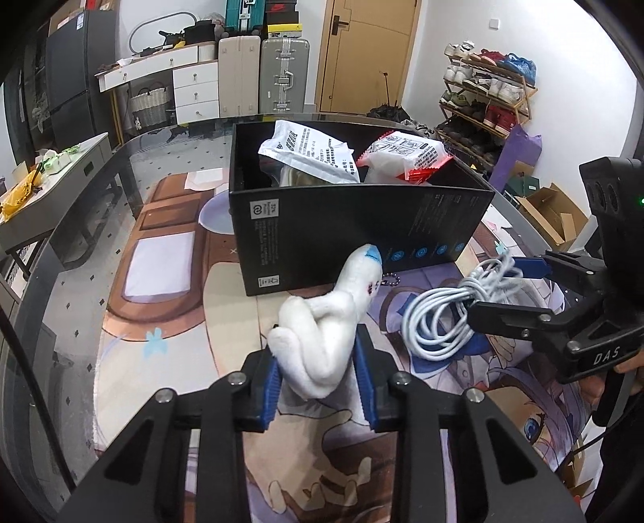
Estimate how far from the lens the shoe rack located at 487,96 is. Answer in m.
Somewhere near 0.983 m.
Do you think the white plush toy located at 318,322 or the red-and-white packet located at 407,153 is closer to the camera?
The white plush toy.
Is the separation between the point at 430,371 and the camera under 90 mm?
nope
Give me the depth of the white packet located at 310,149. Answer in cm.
Close to 15.7 cm.
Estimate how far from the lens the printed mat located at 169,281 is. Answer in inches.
About 5.9 in.
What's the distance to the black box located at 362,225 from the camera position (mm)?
Approximately 131 mm.
